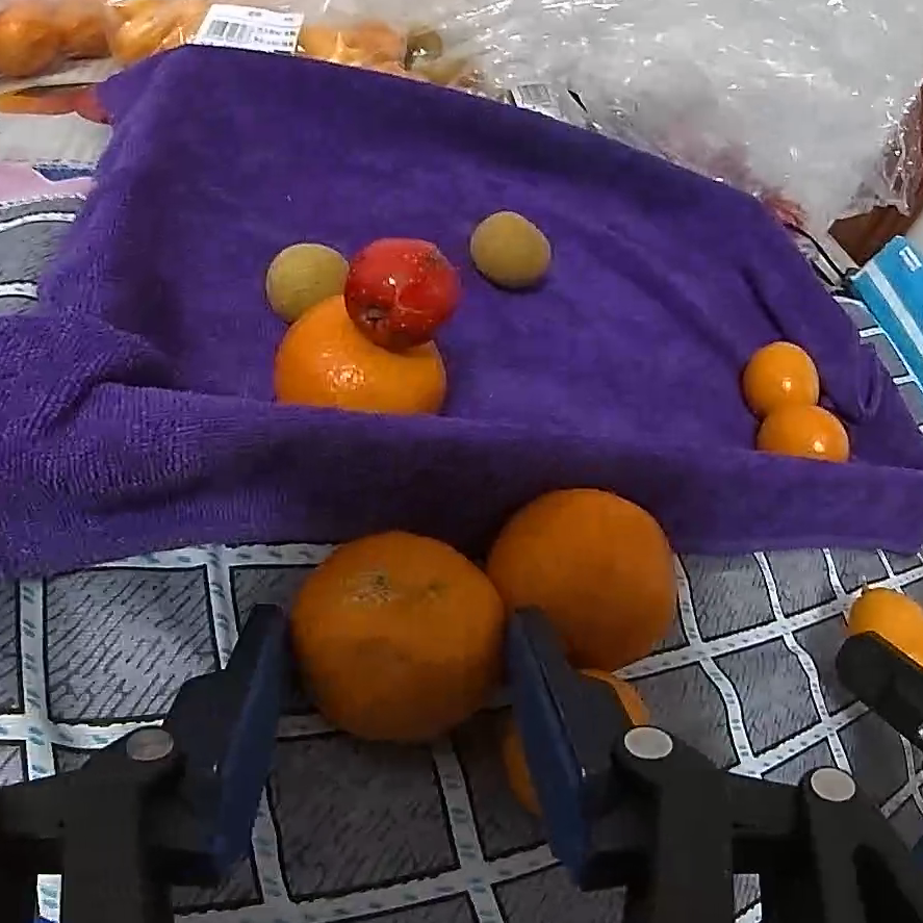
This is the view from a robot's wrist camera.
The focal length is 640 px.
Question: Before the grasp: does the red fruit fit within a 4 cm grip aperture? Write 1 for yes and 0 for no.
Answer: 1

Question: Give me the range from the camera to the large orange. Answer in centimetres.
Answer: 10.7 cm

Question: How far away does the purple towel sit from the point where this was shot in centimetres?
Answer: 25.6 cm

